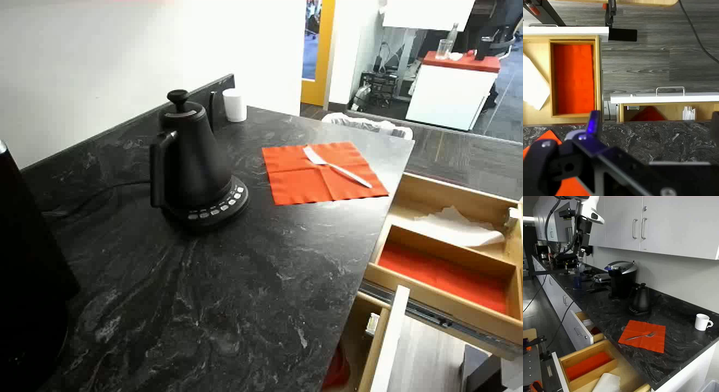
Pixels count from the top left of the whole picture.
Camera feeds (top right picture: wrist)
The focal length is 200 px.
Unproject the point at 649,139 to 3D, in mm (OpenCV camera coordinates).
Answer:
(88, 127, 621)

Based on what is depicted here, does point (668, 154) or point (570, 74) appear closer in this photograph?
point (668, 154)

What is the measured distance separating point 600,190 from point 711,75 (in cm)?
166.9

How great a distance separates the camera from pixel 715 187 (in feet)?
0.27

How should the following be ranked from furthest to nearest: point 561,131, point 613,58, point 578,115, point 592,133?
point 613,58, point 578,115, point 561,131, point 592,133

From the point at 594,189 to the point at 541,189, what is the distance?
31 millimetres

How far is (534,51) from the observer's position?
72.0 cm

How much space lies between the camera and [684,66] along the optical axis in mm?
1563

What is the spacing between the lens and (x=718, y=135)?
150 millimetres

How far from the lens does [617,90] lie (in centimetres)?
152.9

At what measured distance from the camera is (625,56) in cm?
151.2

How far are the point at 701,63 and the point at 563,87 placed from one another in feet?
3.93

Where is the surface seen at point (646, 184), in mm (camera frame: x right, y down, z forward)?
(9, 31, 73)

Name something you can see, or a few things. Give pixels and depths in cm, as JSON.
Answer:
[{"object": "drawer", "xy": [598, 67], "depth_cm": 67.1}]

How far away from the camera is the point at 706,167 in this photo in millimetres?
96

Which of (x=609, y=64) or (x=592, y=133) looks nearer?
(x=592, y=133)

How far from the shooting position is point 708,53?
155.4 cm

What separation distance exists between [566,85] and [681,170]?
678mm
